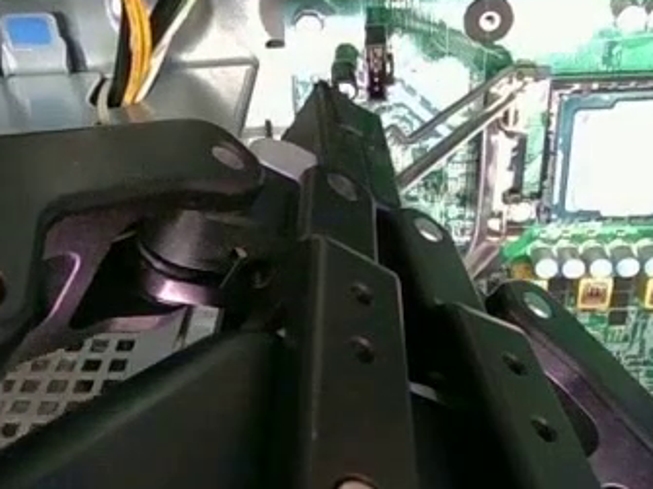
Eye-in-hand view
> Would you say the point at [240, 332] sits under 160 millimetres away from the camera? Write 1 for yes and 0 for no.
1
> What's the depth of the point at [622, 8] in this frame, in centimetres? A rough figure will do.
18 centimetres
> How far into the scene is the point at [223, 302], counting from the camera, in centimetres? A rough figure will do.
11 centimetres
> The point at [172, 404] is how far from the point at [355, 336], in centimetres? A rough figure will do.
2 centimetres
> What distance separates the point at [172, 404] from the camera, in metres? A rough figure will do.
0.08 metres
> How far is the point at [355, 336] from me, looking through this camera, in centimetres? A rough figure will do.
9 centimetres
